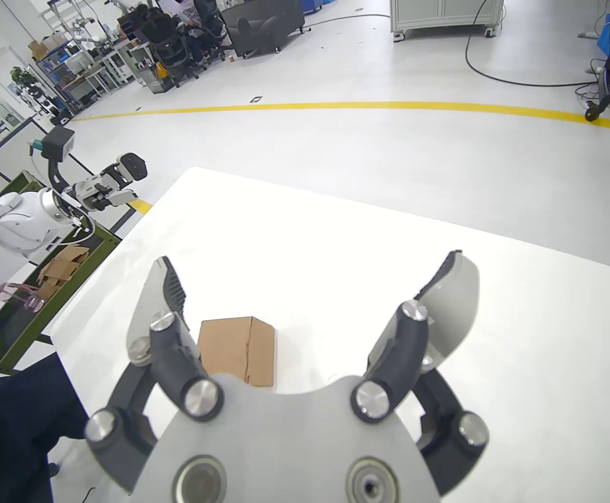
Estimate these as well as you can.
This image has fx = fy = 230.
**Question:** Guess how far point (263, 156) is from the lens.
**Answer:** 1730 millimeters

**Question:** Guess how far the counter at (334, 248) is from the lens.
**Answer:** 410 millimeters

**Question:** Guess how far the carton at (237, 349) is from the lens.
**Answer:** 285 millimeters

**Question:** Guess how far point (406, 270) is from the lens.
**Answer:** 348 millimeters

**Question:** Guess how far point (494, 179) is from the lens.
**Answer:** 1044 millimeters

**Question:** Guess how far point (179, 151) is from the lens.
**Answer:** 2170 millimeters

